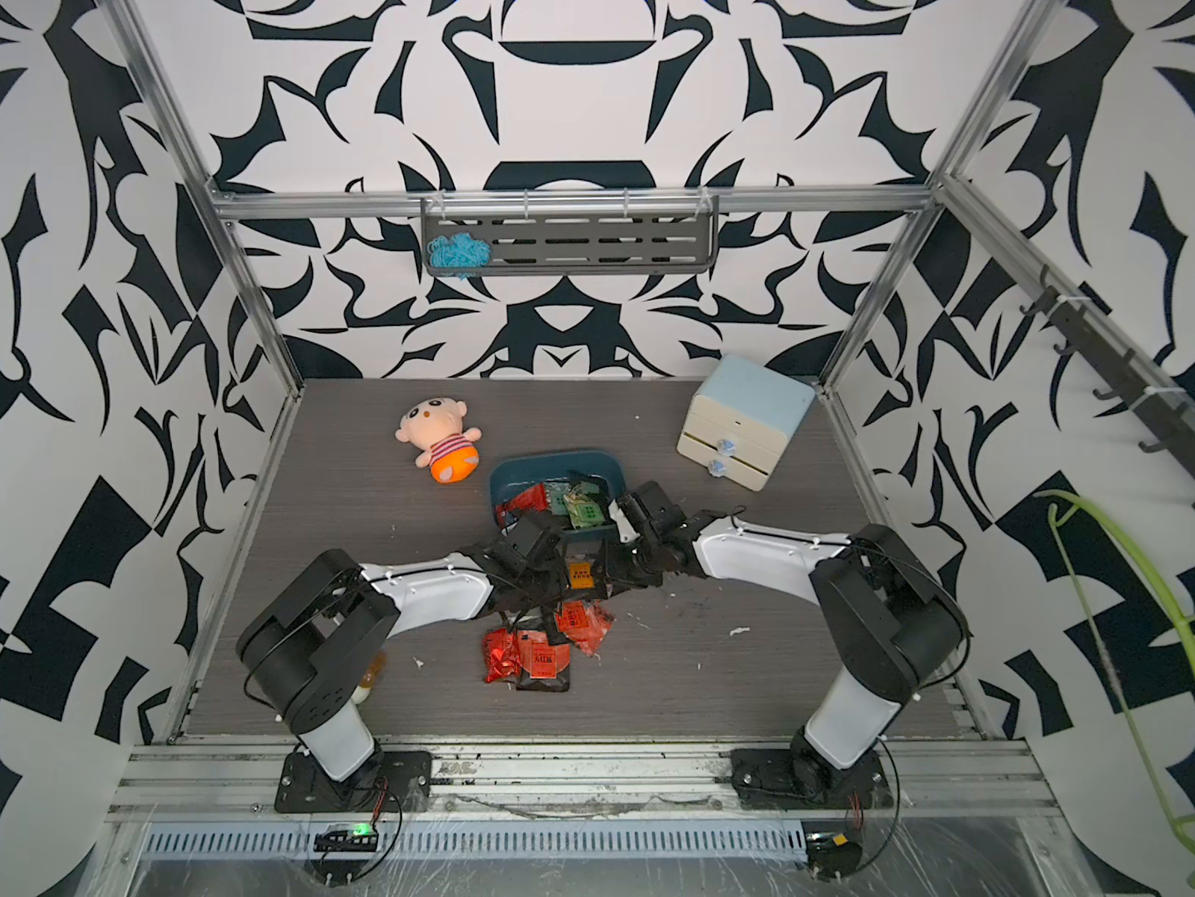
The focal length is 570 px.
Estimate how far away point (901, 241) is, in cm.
99.3
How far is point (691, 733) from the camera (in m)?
0.795
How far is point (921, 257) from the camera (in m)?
0.995
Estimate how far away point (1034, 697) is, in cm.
76.9
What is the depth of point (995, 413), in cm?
82.7
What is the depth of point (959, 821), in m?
0.735
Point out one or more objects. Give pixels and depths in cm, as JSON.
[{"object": "plush baby doll toy", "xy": [435, 424], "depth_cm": 104.7}, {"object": "blue scrunchy sponge", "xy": [461, 254], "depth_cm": 92.1}, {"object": "cream blue mini drawer cabinet", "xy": [738, 425], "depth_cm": 97.3}]
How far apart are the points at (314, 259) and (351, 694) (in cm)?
81.2
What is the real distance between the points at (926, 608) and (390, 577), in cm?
47.6
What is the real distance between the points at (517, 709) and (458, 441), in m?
0.459
